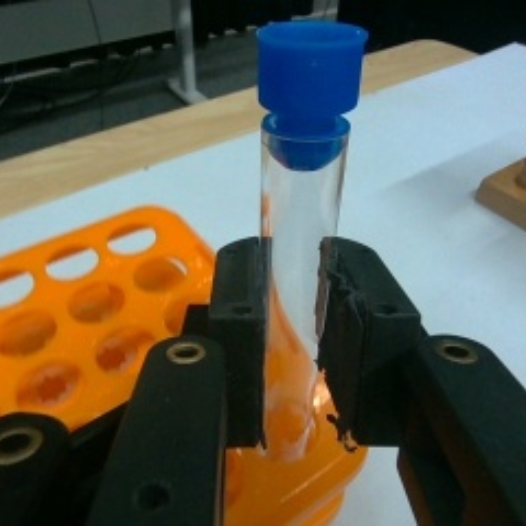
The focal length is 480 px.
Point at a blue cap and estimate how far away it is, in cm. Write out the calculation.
Location: (310, 51)
Edge pixels: (259, 78), (360, 78)
Apparent size = 360 − 259 = 101 px
True size ≈ 1.2 cm
Distance = focal length × true size / apparent size = 480 × 1.2 / 101 = 5.7 cm
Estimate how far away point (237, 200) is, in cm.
27.2
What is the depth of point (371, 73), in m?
0.46
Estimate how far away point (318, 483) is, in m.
0.11
